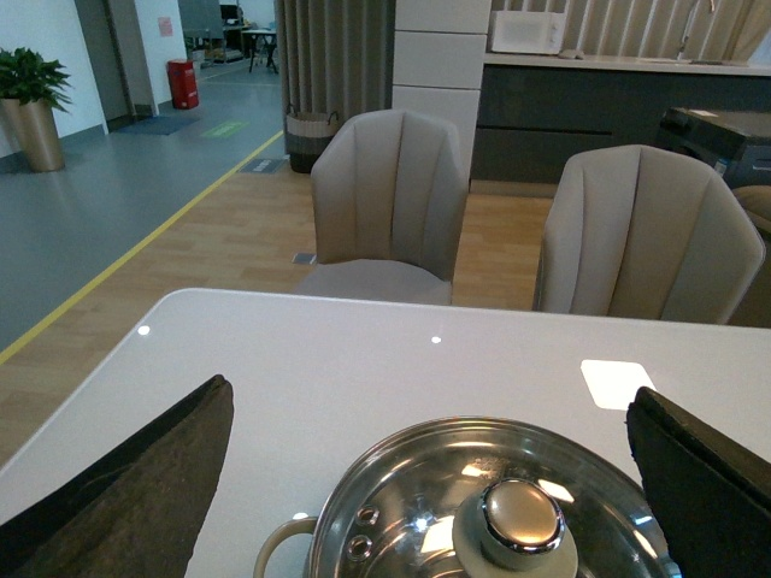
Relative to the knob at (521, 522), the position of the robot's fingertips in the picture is higher.
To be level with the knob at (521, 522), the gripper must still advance 8.2 cm.
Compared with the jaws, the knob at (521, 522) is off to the right.
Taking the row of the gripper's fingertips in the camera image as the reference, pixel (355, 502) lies below it.
